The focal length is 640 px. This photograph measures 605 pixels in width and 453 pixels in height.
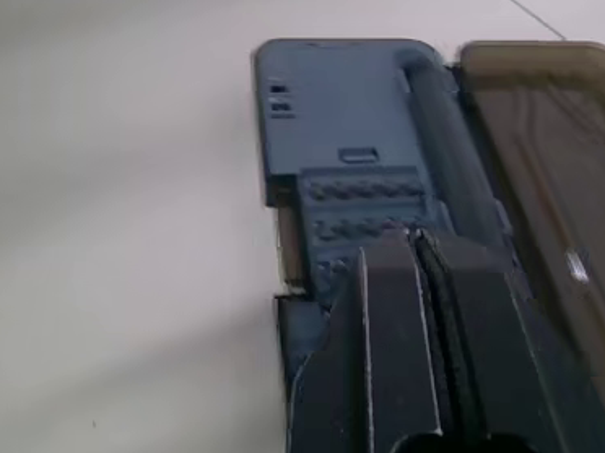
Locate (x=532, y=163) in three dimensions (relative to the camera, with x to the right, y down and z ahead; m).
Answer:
(0.085, -0.024, 0.235)

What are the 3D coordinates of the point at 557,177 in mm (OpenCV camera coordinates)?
(93, -18, 232)

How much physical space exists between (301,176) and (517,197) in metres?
0.08

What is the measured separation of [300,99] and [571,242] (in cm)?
10.6

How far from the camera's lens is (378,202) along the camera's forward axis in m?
0.20

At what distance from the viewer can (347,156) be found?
21.4cm

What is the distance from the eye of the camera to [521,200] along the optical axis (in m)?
0.22

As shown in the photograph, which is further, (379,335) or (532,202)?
(532,202)

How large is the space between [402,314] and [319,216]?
0.13 m

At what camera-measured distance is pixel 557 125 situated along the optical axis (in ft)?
0.82

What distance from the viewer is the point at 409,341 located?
66 millimetres

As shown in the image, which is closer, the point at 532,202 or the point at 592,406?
the point at 592,406

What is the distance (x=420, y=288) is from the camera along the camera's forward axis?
0.241 feet

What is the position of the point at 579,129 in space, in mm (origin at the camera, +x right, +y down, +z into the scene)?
(110, -39, 251)

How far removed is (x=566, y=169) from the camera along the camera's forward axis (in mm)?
235

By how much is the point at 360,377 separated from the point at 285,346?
0.12 m

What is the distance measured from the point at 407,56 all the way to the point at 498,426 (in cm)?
21.2

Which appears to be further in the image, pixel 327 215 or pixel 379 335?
pixel 327 215

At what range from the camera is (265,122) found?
0.728ft

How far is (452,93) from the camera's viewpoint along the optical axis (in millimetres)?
241
